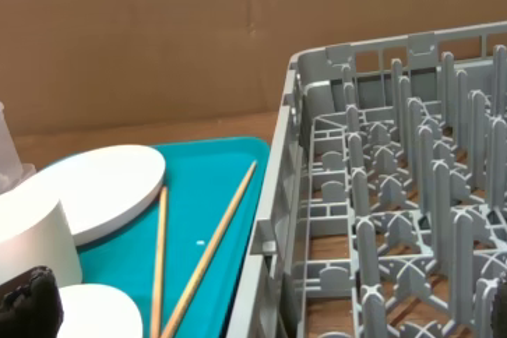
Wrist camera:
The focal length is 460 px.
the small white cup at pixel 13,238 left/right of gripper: Left
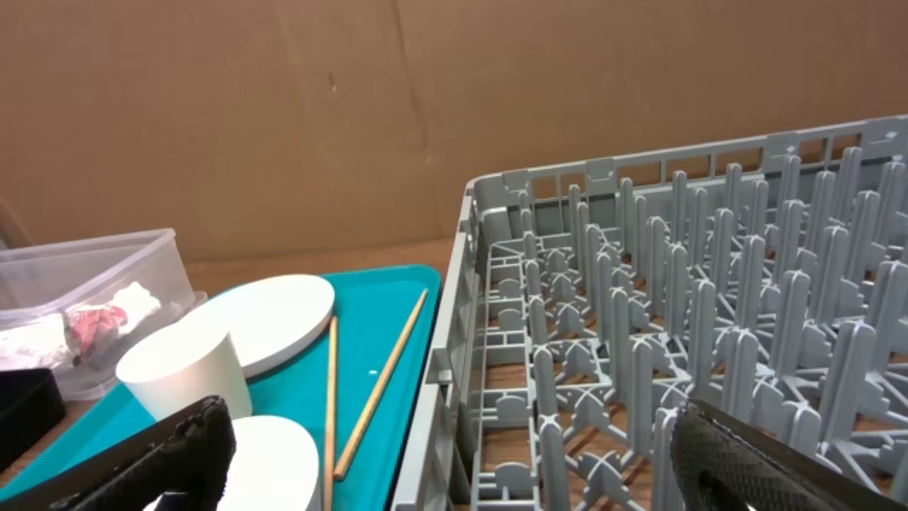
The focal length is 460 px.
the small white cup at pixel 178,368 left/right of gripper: Left
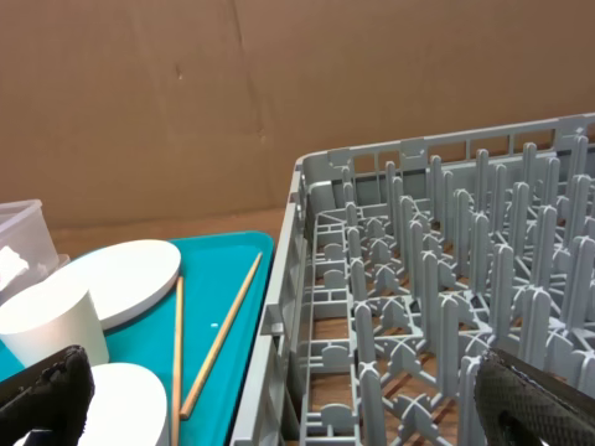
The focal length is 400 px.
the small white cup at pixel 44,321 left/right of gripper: Left
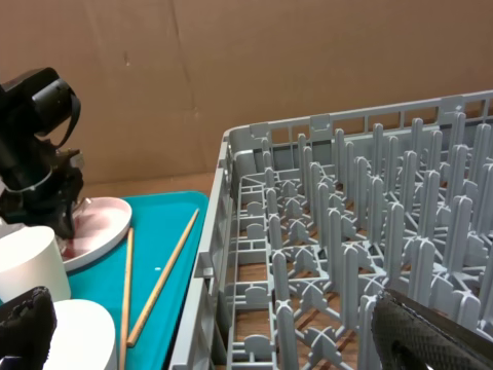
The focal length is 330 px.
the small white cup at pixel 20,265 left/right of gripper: Left
